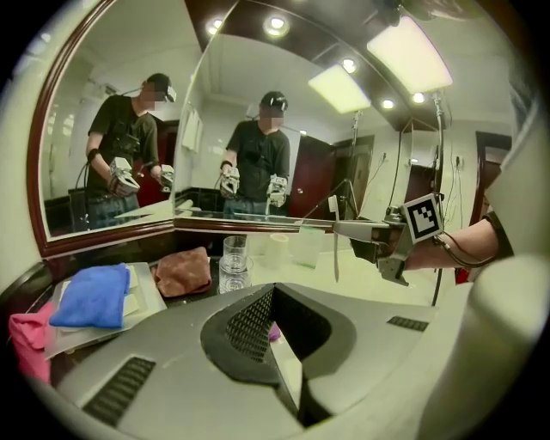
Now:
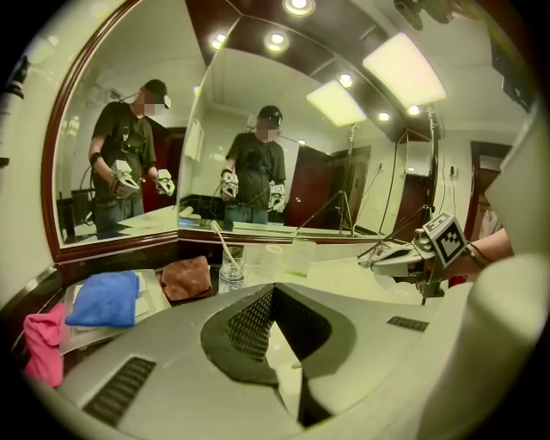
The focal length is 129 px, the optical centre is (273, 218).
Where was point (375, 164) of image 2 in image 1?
[378, 154]
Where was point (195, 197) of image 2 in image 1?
[195, 190]
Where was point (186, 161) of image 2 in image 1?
[184, 152]
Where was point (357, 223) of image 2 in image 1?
[361, 215]
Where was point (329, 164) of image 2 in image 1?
[331, 155]
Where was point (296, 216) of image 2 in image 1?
[298, 208]
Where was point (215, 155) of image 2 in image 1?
[214, 148]
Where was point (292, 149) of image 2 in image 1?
[294, 140]
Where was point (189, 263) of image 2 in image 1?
[186, 255]
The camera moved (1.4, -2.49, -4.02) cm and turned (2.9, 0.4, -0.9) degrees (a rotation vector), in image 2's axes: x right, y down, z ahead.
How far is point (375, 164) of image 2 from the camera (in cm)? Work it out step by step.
In image 1: (378, 154)
Lens distortion: too large to triangulate
Depth ≈ 132.7 cm
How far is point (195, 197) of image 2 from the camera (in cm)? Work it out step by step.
In image 1: (195, 190)
Lens distortion: too large to triangulate
Depth ≈ 160.3 cm
